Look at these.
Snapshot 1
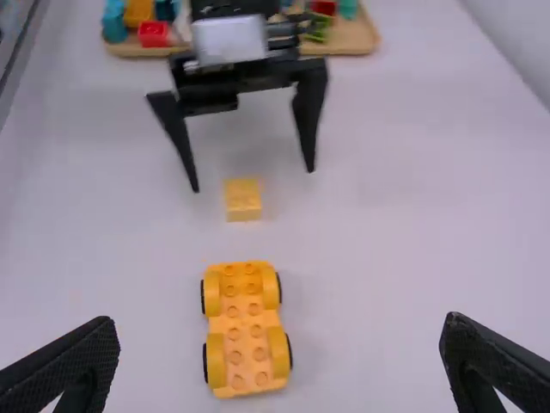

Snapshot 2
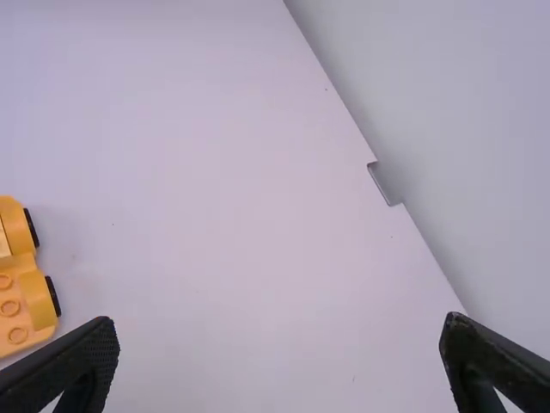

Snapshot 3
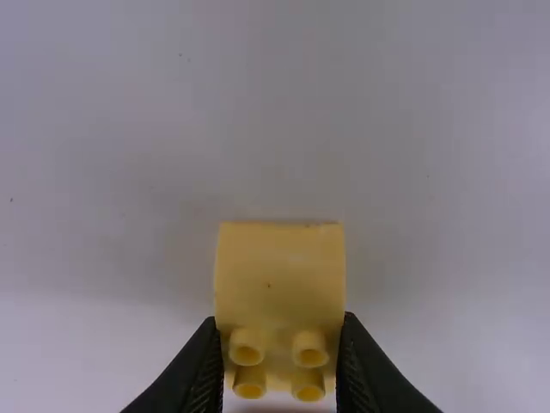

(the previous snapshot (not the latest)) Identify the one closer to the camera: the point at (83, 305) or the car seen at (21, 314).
The car seen at (21, 314) is nearer the lens.

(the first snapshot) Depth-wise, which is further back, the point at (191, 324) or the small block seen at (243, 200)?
The small block seen at (243, 200) lies farther out.

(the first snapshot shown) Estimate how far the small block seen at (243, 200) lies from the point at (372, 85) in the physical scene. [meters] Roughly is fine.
About 0.26 m.

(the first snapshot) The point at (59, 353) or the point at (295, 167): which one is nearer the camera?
the point at (59, 353)

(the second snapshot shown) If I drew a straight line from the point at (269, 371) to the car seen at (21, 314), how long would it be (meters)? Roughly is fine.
About 0.17 m apart.

